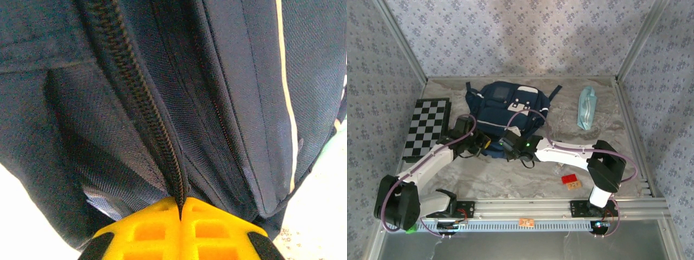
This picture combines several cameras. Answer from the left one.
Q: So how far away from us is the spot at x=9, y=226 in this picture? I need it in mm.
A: 145 millimetres
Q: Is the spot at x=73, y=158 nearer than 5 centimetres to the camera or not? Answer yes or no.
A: no
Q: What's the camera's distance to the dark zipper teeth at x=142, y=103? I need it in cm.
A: 6.7 centimetres
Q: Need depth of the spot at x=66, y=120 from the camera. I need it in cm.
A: 7.8 centimetres
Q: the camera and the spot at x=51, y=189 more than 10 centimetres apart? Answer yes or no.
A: no
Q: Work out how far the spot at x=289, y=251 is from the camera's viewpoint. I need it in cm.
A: 65.1 centimetres
